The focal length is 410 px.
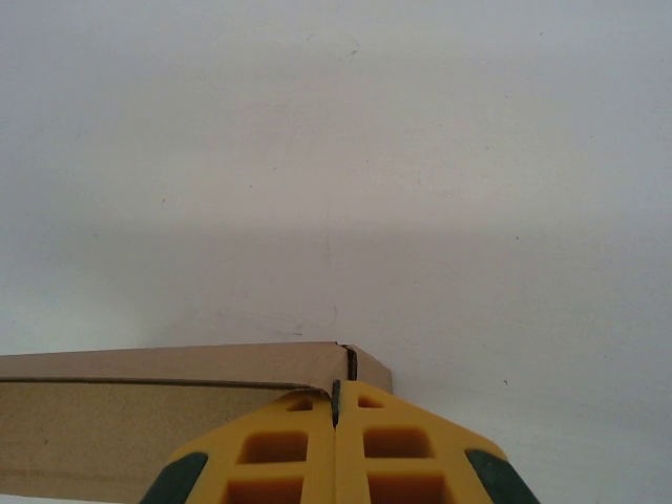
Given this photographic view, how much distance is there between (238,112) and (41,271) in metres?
0.169

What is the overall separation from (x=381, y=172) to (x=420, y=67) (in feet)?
0.260

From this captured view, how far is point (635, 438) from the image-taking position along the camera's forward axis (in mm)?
171

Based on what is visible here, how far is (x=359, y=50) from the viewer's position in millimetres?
278

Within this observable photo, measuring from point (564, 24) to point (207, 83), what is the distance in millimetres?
240

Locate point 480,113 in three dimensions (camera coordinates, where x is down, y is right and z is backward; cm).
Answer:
(-8.1, 8.4, -24.1)

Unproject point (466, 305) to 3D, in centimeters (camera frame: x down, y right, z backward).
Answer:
(2.7, 6.4, -20.4)

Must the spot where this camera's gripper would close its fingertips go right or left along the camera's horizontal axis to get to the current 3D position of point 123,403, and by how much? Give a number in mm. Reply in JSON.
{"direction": "left", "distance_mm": 62}

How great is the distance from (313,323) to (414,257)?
0.064 m

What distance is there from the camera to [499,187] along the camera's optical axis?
22.2 centimetres

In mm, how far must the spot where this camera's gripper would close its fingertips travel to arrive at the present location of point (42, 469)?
101

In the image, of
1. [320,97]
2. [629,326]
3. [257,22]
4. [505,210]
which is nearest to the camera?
[629,326]

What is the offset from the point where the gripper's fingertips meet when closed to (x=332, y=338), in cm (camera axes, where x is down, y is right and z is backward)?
(1.0, -0.4, -11.9)

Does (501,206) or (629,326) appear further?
(501,206)

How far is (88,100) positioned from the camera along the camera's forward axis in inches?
12.60

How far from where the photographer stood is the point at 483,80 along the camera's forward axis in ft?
0.814

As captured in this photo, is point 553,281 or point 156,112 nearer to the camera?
point 553,281

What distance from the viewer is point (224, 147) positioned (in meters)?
0.273

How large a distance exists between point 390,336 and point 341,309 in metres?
0.029

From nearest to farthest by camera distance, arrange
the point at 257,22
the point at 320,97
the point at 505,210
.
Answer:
the point at 505,210 → the point at 320,97 → the point at 257,22

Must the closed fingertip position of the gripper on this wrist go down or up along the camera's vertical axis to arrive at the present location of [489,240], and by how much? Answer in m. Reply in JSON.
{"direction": "up", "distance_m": 0.041}

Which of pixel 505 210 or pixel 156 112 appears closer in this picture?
pixel 505 210

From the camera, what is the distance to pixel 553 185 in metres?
0.216

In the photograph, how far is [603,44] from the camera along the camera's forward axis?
0.239 metres

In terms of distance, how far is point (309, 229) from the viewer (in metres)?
0.238

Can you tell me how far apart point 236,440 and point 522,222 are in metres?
0.190

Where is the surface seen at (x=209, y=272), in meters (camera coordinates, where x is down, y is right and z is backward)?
(0.013, -0.076, -0.242)
